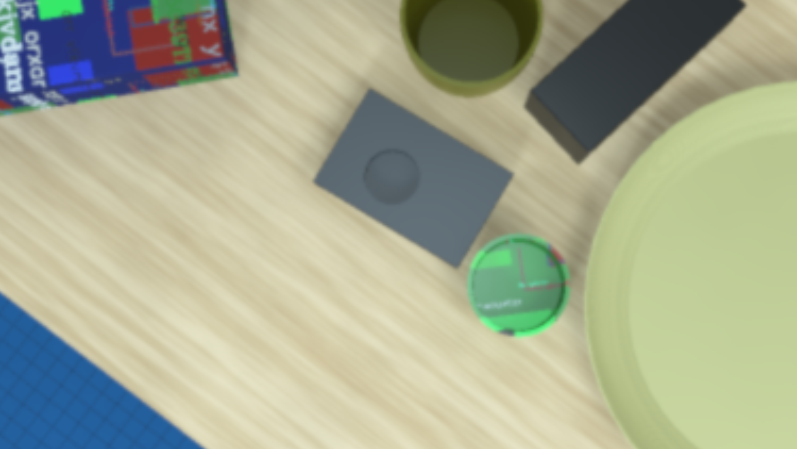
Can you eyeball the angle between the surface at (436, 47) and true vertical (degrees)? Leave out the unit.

90

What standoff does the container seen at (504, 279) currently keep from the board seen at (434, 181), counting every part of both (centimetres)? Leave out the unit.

0.6

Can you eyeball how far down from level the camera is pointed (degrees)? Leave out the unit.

85

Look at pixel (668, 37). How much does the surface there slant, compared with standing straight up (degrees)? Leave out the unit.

90

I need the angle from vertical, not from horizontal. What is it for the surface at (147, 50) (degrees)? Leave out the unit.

90

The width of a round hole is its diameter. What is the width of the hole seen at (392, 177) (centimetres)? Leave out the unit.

3.4

